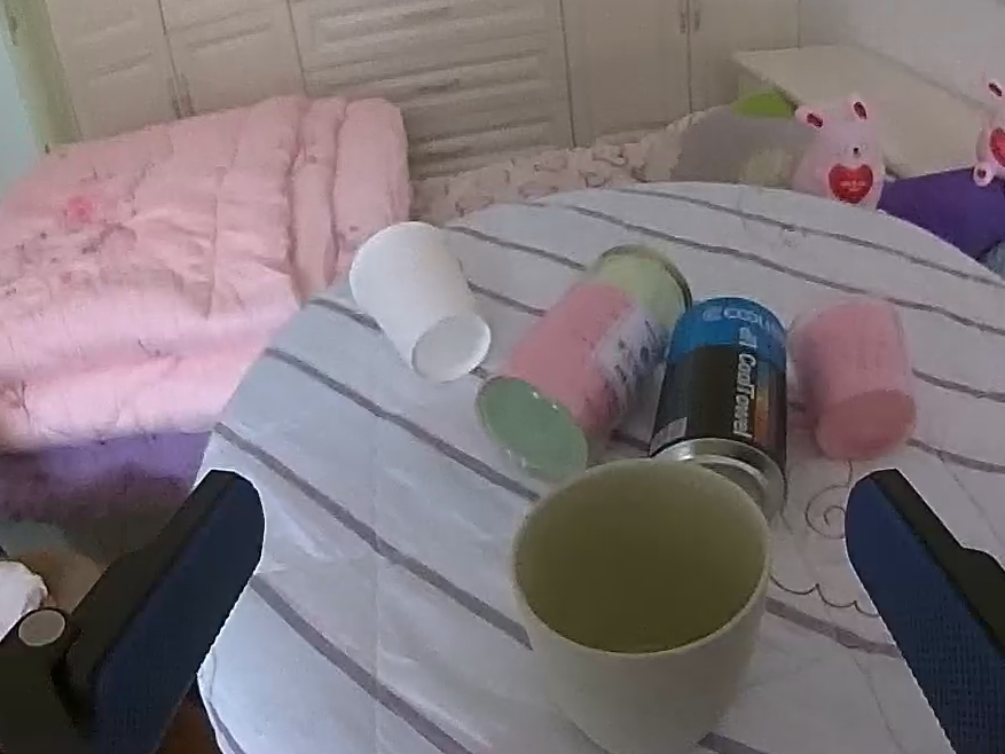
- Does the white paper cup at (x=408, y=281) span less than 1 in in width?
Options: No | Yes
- No
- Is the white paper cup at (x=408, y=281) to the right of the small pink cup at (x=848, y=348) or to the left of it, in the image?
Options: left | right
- left
